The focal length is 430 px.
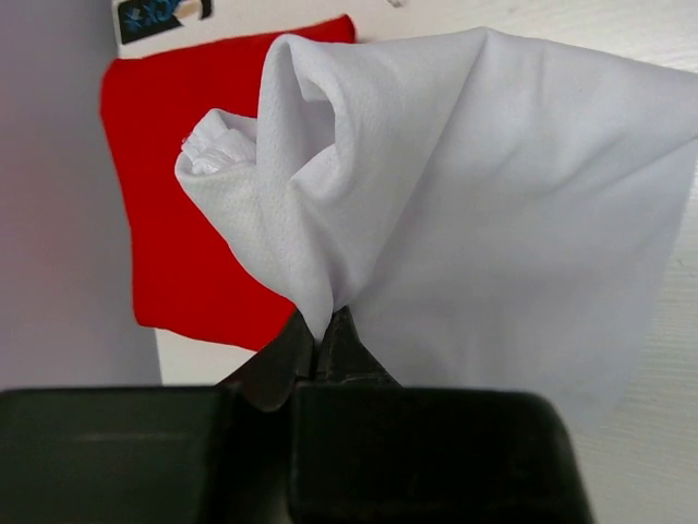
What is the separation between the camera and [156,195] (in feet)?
1.219

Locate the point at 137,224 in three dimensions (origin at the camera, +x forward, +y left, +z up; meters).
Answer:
(0.385, 0.183, 0.038)

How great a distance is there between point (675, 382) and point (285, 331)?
23.0 centimetres

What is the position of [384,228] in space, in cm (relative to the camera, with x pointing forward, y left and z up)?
(14.5, -1.5, 1.3)

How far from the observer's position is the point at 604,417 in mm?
245

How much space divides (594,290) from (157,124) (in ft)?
1.124

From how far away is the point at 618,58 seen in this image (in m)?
0.190

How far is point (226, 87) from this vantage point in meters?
0.319

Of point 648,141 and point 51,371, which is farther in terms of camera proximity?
point 51,371

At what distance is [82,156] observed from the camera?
40.0 cm

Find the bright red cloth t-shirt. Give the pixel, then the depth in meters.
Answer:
(185,218), 0.360 meters

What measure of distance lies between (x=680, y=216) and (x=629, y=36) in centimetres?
9.3

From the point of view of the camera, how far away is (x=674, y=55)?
204mm

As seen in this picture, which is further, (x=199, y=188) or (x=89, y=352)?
(x=89, y=352)

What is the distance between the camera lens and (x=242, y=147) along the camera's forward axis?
0.129 m

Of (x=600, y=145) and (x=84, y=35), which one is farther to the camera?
(x=84, y=35)

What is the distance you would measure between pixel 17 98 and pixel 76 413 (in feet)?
1.411

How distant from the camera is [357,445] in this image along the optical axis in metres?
0.032
